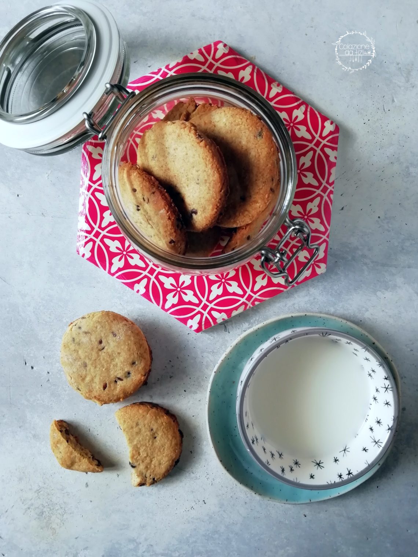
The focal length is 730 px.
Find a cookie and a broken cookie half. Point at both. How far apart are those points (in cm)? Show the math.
Cookie: pixel (242, 160), depth ≈ 43.0 cm
Broken cookie half: pixel (150, 441), depth ≈ 49.8 cm
Offset across the image ≈ 19.1 cm
Depth offset = 49.8 - 43.0 = 6.8 cm
Straight-line distance = √(offset across the image² + depth offset²) = √(19.1² + 6.8²) = 20.3 cm
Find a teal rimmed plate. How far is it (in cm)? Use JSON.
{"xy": [228, 412], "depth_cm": 49.1}
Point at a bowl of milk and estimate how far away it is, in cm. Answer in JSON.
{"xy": [316, 407], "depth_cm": 48.1}
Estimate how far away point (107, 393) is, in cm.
49.3
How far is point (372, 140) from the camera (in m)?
0.497
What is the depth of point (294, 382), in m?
0.478
